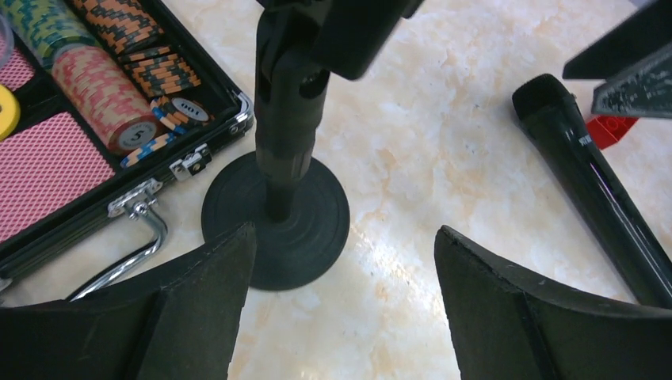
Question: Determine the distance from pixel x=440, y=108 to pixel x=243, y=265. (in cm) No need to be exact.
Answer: 26 centimetres

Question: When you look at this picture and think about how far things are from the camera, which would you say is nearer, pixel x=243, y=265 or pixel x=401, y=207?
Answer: pixel x=243, y=265

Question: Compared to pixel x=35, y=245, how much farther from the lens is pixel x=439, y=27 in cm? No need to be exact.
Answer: 17 centimetres

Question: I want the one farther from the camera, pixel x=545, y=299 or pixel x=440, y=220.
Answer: pixel x=440, y=220

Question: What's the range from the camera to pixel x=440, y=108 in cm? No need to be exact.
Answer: 33 centimetres

